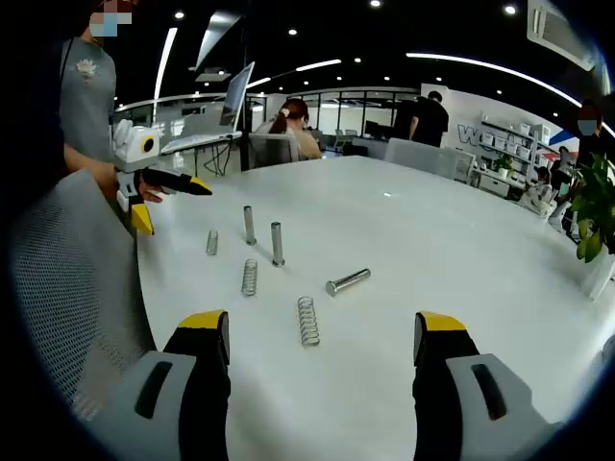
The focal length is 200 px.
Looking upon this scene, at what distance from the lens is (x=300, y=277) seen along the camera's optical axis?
24.0 cm

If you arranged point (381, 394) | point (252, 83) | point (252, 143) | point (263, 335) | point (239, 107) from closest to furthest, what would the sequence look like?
point (381, 394) → point (263, 335) → point (239, 107) → point (252, 143) → point (252, 83)

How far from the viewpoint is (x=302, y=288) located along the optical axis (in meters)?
0.222

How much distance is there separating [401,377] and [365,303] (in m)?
0.093

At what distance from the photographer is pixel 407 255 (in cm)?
28.4

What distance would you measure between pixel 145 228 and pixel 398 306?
0.301m

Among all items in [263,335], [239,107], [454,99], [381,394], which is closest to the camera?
[381,394]

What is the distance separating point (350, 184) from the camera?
0.623 meters

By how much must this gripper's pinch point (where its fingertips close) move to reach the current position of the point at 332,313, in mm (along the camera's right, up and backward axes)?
(13, -25, -66)

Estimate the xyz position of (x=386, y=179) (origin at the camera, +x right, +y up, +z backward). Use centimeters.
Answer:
(27.6, 18.6, -74.1)

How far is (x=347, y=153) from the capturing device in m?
4.841

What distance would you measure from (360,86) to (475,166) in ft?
13.457

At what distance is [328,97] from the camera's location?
5073 millimetres

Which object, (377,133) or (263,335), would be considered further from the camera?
(377,133)

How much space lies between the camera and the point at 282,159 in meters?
1.283

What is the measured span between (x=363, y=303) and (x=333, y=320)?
0.135 ft

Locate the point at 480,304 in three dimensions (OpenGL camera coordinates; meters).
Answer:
(0.214, -0.101, -0.183)

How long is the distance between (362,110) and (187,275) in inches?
232.84

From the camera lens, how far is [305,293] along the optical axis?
216mm

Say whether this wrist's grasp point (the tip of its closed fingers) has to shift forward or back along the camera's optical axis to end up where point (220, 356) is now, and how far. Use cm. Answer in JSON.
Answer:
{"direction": "back", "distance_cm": 6.6}

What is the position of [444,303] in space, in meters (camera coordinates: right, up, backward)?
(0.154, -0.091, -0.196)

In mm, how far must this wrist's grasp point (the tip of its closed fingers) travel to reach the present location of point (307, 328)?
60

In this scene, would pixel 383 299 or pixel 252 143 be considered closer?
pixel 383 299

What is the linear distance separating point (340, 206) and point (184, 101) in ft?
18.253

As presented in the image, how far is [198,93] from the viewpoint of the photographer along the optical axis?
146.73 inches

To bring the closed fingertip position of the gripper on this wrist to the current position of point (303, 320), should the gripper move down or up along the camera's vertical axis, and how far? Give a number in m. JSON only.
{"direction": "down", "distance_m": 0.028}
